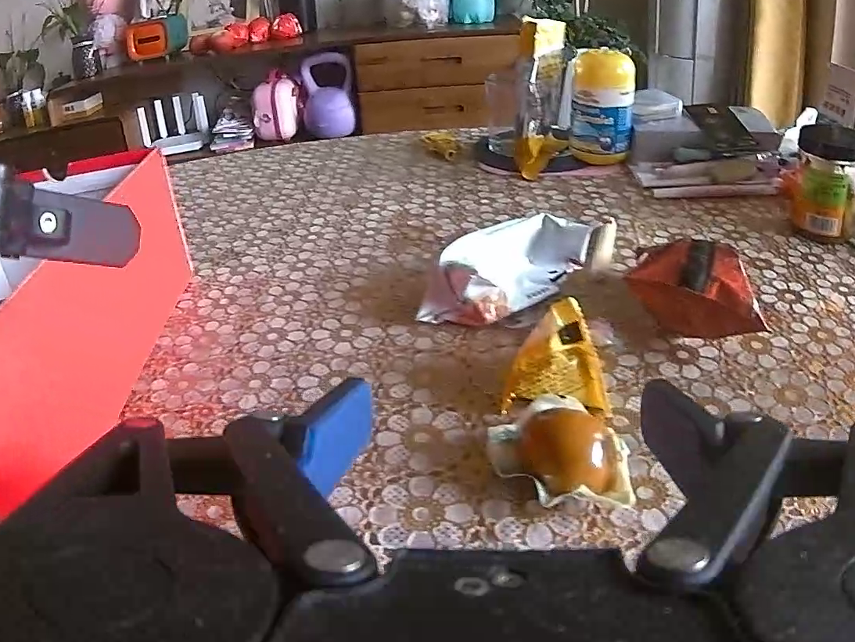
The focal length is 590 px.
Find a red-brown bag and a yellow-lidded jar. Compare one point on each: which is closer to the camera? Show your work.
Red-brown bag: at (695, 291), depth ≈ 29.8 cm
Yellow-lidded jar: at (602, 107), depth ≈ 53.5 cm
Depths: 29.8 < 53.5
Closer to the camera: red-brown bag
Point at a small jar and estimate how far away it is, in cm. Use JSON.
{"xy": [828, 182], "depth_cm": 40.5}
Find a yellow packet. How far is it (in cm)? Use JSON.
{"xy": [558, 362], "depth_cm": 26.9}
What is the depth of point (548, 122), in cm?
55.5
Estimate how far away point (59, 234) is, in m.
0.11
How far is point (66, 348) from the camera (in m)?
0.22
